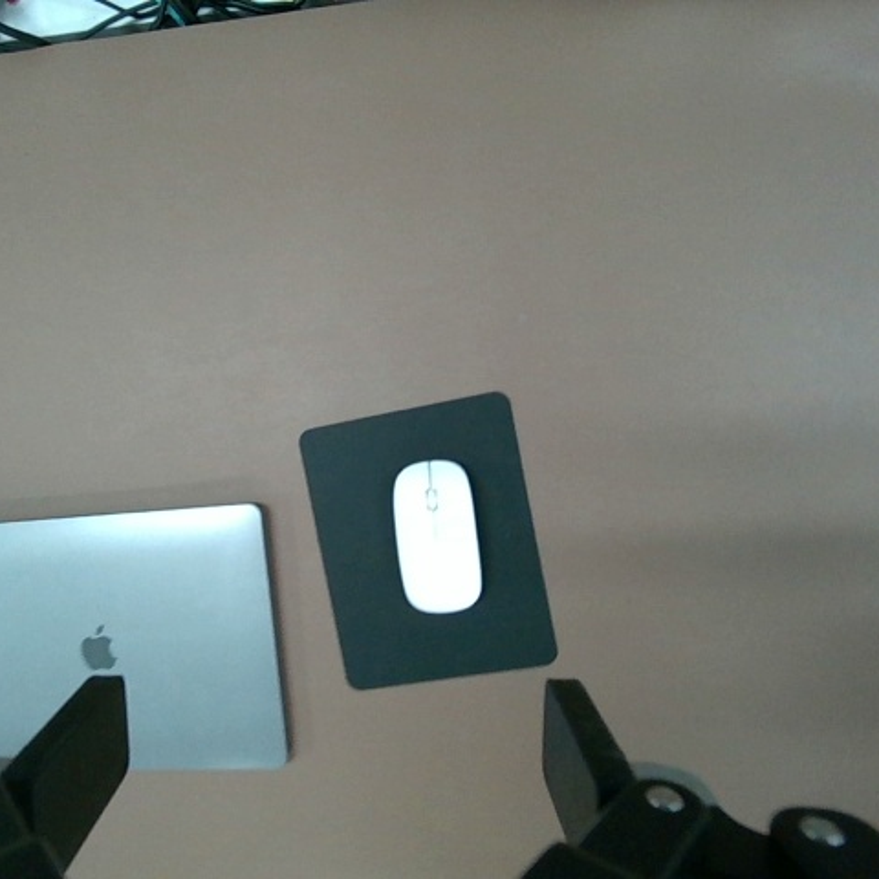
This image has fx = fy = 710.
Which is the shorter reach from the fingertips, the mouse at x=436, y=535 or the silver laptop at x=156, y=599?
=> mouse
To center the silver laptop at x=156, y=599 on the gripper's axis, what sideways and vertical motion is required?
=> left: 16.9 cm, down: 9.5 cm
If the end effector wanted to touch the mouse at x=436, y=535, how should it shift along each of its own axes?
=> right: 5.1 cm, down: 3.3 cm, forward: 35.3 cm
